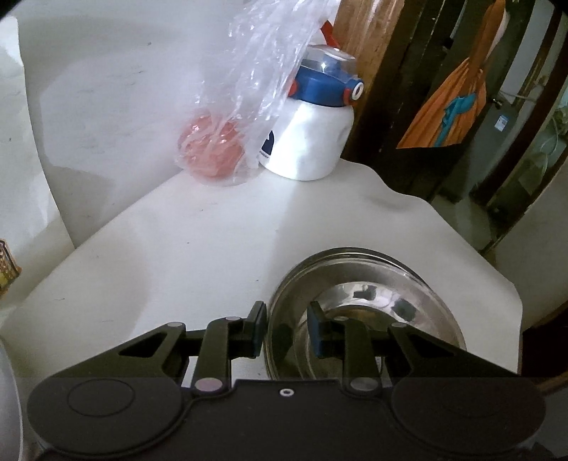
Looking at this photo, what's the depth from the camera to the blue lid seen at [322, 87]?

23.1 cm.

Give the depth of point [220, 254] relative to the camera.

23.2 cm.

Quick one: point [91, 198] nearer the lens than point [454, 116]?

Yes.

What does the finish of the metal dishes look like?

Smooth and shiny

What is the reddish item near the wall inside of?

The reddish item is inside a clear plastic bag.

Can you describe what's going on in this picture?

A black gripper reaches over a white surface where round, shiny metal dishes are sitting. Further back are a clear plastic bag with something reddish inside and a white container with a blue top. An orange cloth or bag hangs near a dark wooden doorway in the background.

